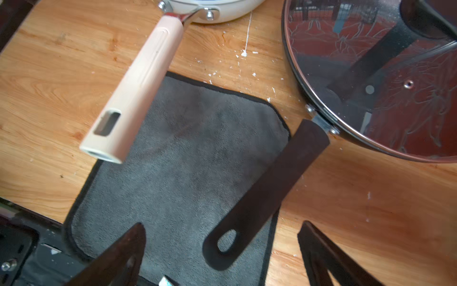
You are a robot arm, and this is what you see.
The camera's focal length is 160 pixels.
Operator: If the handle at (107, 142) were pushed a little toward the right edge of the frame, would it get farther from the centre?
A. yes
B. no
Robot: B.
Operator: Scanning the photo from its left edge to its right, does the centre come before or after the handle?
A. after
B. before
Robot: A.
